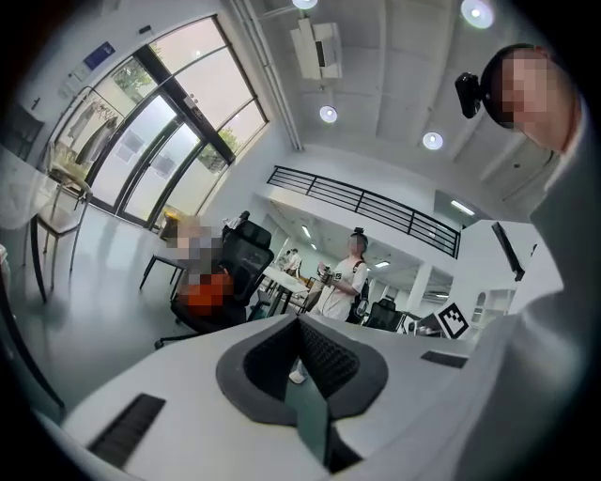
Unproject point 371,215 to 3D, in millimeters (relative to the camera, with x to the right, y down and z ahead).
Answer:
(1911, -645, 3564)

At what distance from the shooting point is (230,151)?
3285 millimetres

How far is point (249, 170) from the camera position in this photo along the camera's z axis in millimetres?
3860

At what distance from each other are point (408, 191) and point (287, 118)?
14.185 ft

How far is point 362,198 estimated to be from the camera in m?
3.718

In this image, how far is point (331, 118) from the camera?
129.55 inches

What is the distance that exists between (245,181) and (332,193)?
260.7cm

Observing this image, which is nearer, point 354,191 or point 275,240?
point 354,191

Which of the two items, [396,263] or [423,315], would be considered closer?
[396,263]

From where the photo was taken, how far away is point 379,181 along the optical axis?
3745mm

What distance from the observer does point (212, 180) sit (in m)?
3.333

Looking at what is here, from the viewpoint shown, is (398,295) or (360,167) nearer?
(360,167)

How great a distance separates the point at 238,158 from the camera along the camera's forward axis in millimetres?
3464

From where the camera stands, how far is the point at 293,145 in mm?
4736

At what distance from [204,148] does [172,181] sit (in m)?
1.098

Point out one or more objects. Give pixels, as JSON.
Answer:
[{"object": "bag", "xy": [204, 292]}]

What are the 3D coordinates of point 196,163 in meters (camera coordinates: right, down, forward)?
(-2.491, -1.821, 2.732)

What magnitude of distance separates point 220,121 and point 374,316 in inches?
216.27
